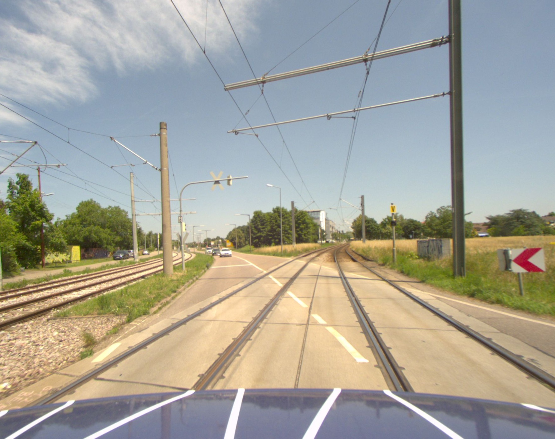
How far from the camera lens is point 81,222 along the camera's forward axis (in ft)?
186

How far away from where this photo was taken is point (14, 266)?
20813 millimetres

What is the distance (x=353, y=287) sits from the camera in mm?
11268

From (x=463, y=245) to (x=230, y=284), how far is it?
788 centimetres

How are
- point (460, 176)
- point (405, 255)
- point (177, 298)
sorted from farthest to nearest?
point (405, 255) > point (460, 176) > point (177, 298)

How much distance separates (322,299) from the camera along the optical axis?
8908 millimetres

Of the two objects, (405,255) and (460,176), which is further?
(405,255)

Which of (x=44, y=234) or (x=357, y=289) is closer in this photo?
(x=357, y=289)

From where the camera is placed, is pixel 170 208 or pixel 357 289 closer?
pixel 357 289

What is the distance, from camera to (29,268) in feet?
76.5

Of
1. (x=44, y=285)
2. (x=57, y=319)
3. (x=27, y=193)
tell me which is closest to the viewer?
(x=57, y=319)

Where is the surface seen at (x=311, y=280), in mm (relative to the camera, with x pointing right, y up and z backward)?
(1528, -2904, -13526)

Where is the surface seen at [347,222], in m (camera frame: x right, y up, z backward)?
(17.96, -1.13, -79.10)

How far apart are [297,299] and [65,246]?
3064 cm

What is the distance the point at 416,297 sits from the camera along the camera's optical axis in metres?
9.12

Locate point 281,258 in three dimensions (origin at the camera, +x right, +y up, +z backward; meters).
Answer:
(0.27, -4.44, -31.58)

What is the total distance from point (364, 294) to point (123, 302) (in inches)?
300

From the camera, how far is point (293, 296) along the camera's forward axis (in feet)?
31.4

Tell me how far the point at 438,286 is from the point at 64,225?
2761 inches

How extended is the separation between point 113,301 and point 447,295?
9.39m

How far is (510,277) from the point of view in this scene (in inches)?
262

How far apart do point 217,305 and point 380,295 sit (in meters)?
5.42

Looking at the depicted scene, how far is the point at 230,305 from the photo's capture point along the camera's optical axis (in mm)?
7457
